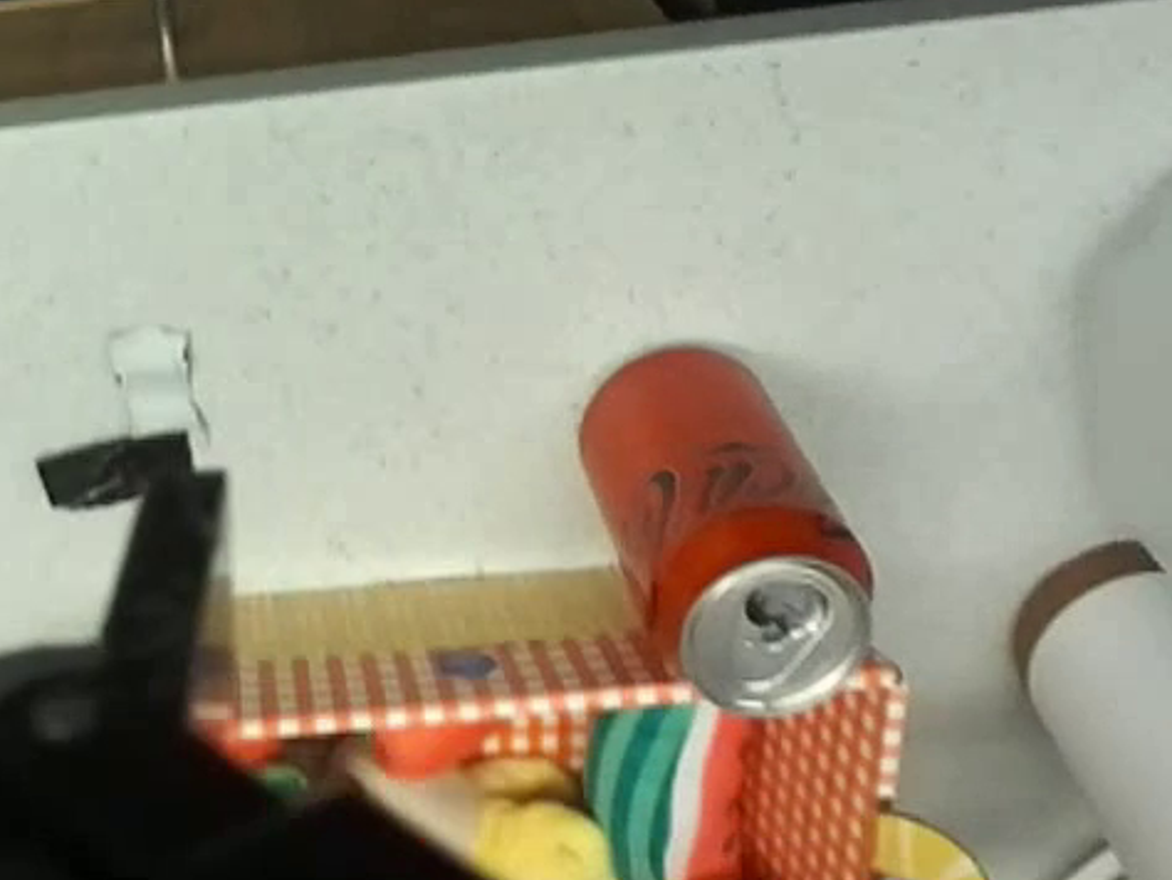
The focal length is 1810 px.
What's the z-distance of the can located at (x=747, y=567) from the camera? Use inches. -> around 19.7in
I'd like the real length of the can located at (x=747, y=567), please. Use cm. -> around 12.6cm
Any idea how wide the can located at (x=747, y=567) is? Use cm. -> around 6.1cm
